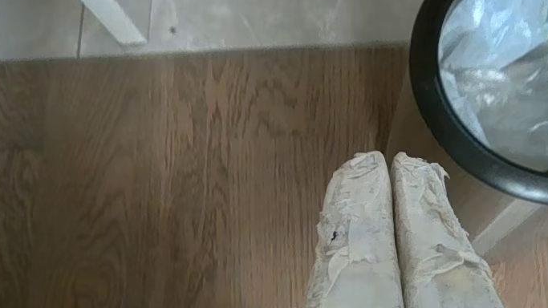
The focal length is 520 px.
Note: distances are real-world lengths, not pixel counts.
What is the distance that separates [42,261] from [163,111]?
0.25 meters

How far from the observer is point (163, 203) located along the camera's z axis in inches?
27.81

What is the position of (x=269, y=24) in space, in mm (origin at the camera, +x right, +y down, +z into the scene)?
(-3, -182, 762)

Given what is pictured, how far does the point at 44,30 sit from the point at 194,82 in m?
0.24

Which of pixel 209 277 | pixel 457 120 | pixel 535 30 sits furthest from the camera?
pixel 209 277

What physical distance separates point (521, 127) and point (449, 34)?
9.1 centimetres

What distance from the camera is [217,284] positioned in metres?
0.66

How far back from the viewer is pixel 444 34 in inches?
14.69

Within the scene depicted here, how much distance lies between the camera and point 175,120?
740 mm

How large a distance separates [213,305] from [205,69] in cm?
32.5

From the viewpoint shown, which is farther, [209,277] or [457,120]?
[209,277]

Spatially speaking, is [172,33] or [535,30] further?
[172,33]

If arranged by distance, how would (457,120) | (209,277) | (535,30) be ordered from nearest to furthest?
(457,120) < (535,30) < (209,277)

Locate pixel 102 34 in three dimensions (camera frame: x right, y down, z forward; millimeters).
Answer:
(-242, -168, 800)

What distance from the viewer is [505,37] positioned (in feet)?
1.42

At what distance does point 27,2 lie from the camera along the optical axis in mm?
838

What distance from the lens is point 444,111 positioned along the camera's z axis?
0.34 m

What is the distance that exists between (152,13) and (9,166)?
291 mm

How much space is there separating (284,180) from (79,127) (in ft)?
0.97

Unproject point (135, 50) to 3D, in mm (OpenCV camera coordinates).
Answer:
(-193, -145, 783)

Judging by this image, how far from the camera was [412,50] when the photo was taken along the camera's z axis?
14.35 inches

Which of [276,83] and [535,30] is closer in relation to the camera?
[535,30]

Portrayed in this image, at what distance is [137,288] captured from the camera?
2.224ft
